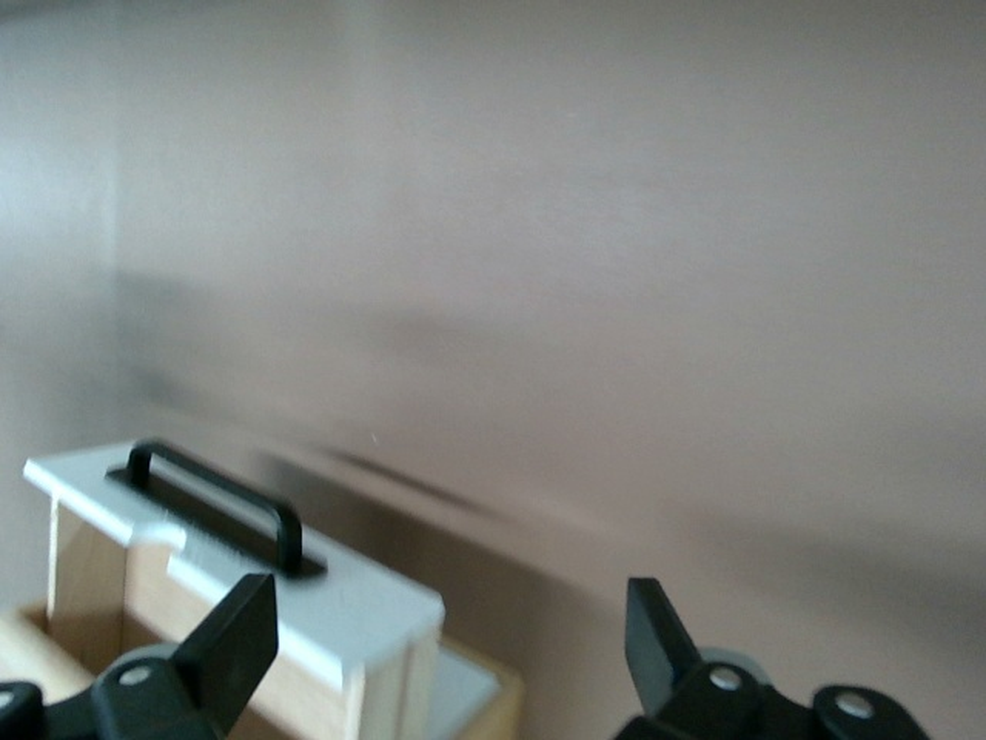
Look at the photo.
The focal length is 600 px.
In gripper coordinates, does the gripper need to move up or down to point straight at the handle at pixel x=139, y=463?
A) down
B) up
A
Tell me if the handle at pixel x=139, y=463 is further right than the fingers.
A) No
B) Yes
A
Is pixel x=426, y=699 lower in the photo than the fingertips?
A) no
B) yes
B
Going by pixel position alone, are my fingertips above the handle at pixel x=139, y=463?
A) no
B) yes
A
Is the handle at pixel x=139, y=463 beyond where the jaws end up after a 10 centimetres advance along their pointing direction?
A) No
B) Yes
B
